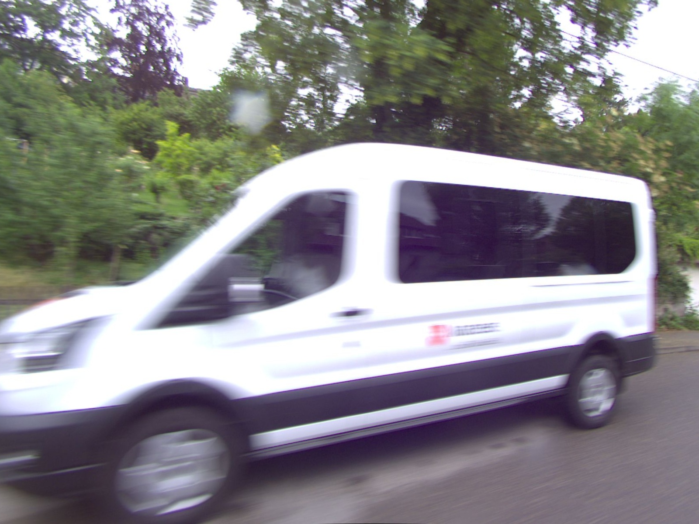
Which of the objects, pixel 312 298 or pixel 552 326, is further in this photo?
pixel 552 326

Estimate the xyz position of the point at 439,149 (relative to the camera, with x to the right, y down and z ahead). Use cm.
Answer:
(71, -85, 335)

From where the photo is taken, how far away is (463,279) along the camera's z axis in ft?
10.9

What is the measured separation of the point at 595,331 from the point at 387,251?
8.13ft

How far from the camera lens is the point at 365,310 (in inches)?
118

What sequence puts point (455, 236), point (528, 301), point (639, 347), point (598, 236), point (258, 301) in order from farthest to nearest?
1. point (639, 347)
2. point (598, 236)
3. point (528, 301)
4. point (455, 236)
5. point (258, 301)

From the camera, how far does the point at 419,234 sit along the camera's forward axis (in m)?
3.19

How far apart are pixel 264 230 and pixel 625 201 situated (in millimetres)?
3808

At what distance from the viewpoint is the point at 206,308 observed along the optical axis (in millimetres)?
2503

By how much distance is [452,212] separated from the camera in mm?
3308

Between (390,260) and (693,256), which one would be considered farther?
(693,256)

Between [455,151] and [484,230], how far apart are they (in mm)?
675

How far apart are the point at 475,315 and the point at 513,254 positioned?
610 mm

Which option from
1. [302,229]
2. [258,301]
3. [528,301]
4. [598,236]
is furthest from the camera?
[598,236]

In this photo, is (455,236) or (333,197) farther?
(455,236)

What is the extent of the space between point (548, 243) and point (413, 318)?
1.59 meters

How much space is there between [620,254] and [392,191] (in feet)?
9.01

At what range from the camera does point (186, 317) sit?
8.18 ft

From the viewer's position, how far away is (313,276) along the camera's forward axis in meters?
2.97

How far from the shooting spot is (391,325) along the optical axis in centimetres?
309

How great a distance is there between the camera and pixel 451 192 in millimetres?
3396

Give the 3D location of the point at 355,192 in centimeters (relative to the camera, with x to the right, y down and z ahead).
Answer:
(4, -47, 301)

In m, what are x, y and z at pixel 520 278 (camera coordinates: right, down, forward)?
(1.46, 0.14, 3.59)
